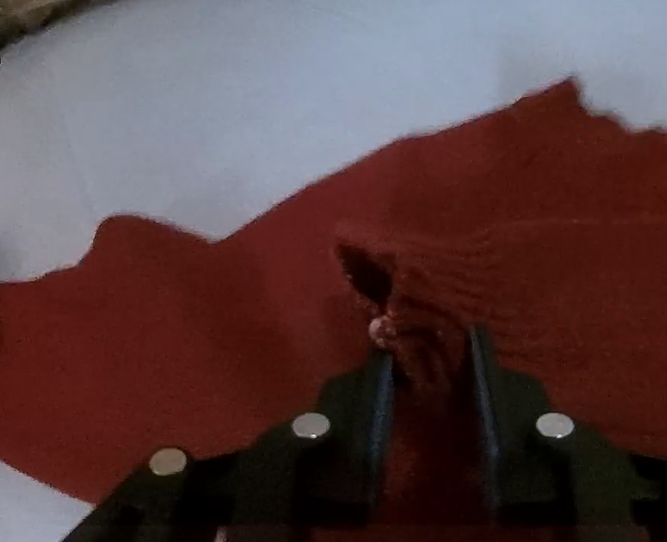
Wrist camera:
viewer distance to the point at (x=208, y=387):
17.4 centimeters.
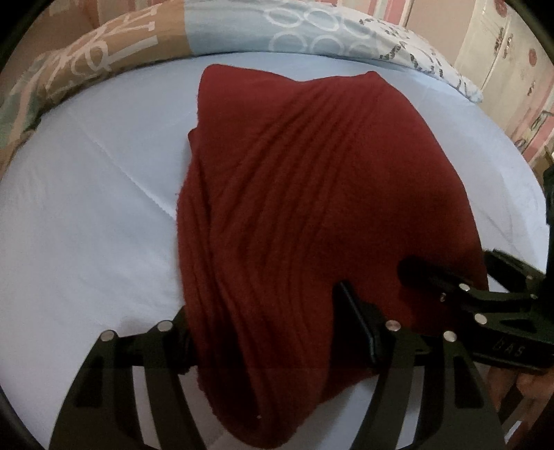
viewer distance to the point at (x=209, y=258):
8.6 centimeters.
